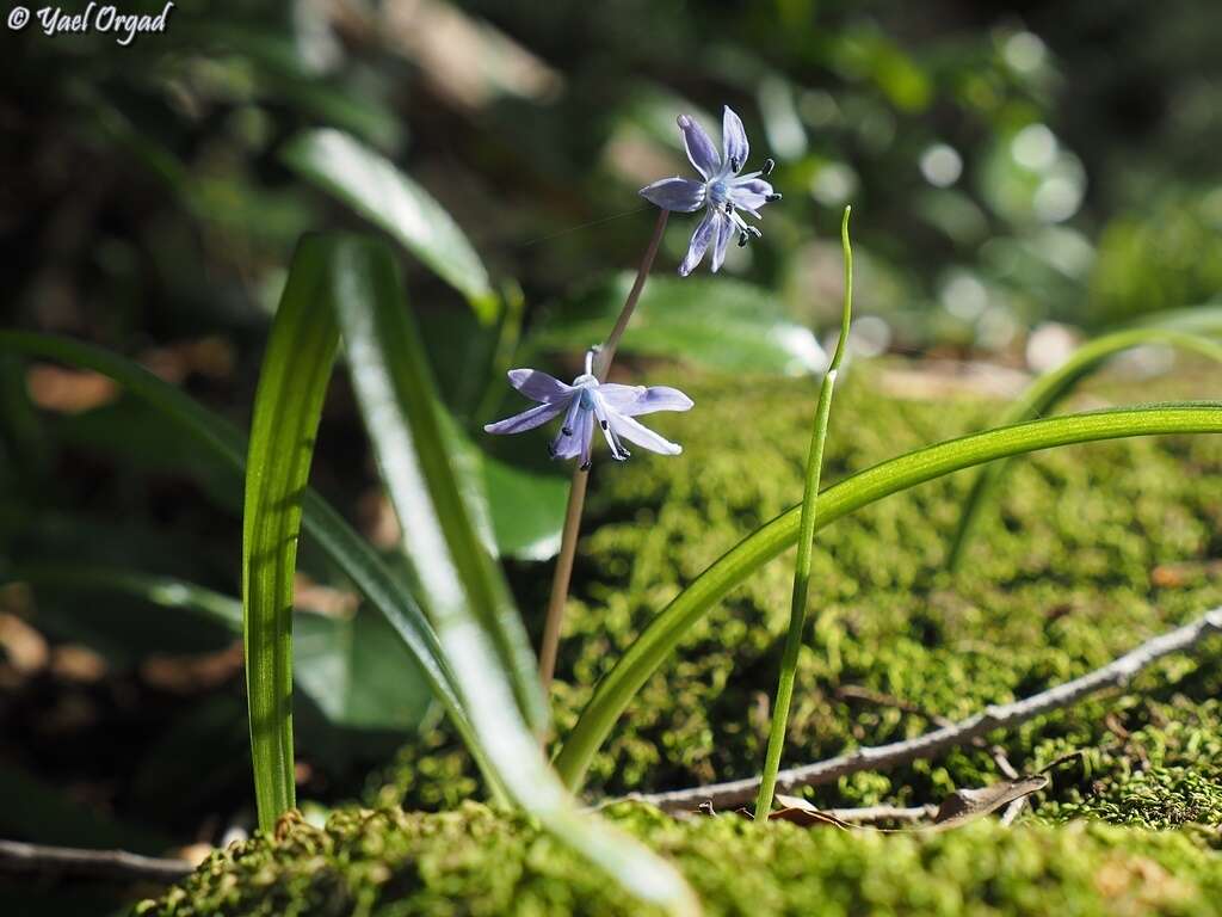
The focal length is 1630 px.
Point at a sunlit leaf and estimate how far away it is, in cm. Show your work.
Location: (282, 516)
Opposite edges: (261, 824), (310, 238)
Apparent size = √((310 − 261)² + (824 − 238)²) = 588 px
Physical size ≈ 8.6 cm
Distance = focal length × physical size ÷ apparent size = 1630 × 8.6 ÷ 588 = 23.8 cm
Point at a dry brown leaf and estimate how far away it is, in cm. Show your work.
Location: (983, 801)
Opposite edges: (933, 819), (1047, 777)
Apparent size = √((1047 − 933)² + (819 − 777)²) = 121 px
Physical size ≈ 2.0 cm
Distance = focal length × physical size ÷ apparent size = 1630 × 2.0 ÷ 121 = 26.9 cm
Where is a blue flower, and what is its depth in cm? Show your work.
Location: (592, 412)
Opposite edges: (485, 426), (690, 407)
Apparent size = √((690 − 485)² + (426 − 407)²) = 206 px
Physical size ≈ 3.2 cm
Distance = focal length × physical size ÷ apparent size = 1630 × 3.2 ÷ 206 = 25.3 cm
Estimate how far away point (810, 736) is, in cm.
30.7
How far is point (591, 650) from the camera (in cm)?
34.5
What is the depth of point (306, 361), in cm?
23.1
